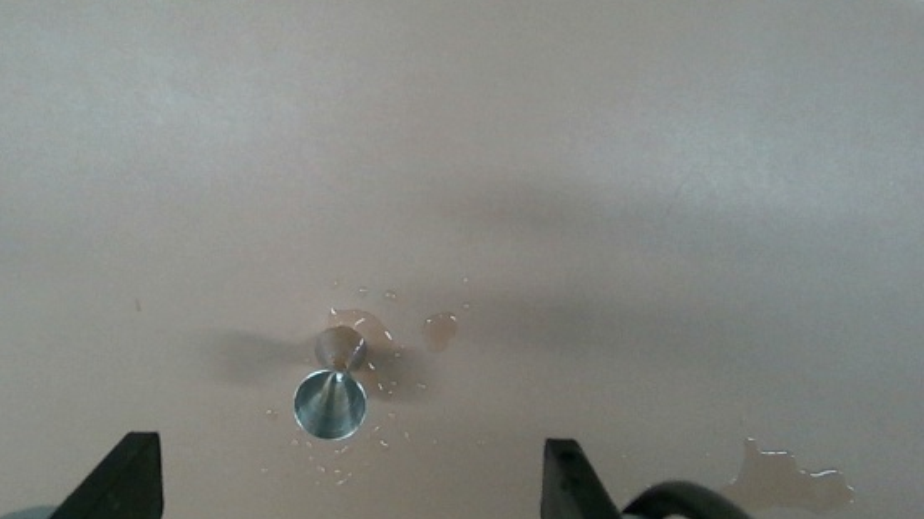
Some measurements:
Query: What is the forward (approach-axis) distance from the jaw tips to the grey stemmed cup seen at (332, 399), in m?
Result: 0.253 m
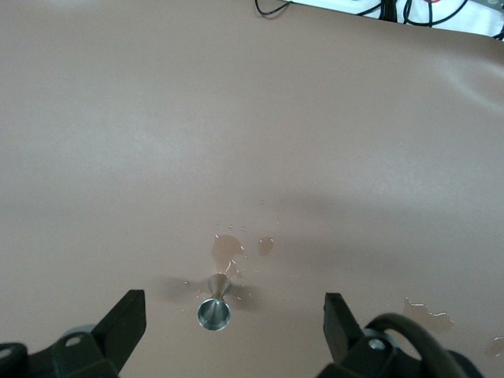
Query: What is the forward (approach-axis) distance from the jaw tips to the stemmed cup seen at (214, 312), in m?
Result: 0.268 m
